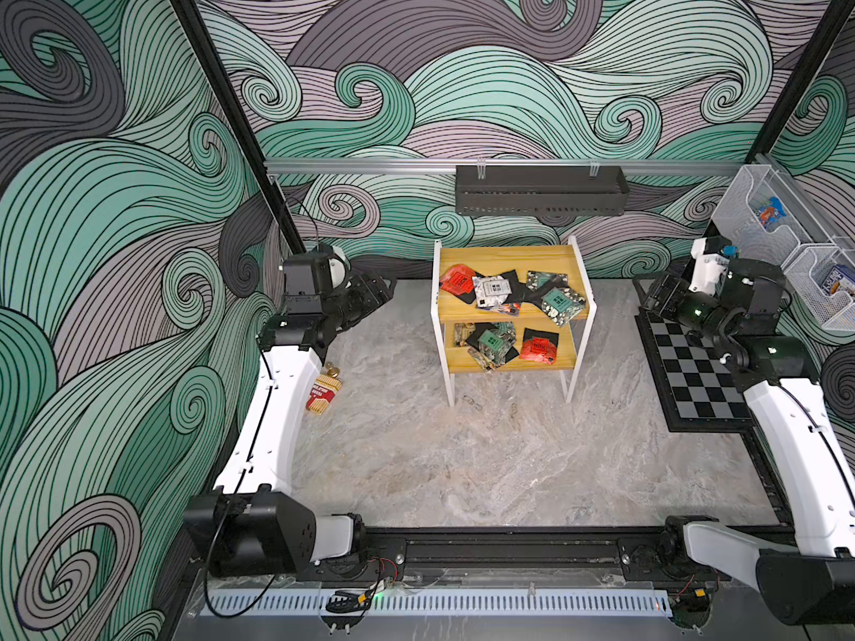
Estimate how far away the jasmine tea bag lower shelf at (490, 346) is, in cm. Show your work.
Edge pixels: (464, 347), (517, 345)
Actual size ≈ 11.9 cm
Size in the image = sqrt((517 - 464)^2 + (347 - 345)^2) = 53 px
Focal length ≈ 390 px
Depth = focal length * actual size / size in the image = 390 * 11.9 / 53 = 87.6 cm
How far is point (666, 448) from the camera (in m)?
0.897
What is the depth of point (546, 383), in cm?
101.6
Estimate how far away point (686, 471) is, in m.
0.858
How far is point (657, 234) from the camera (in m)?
1.156
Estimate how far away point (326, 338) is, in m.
0.546
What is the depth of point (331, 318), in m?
0.567
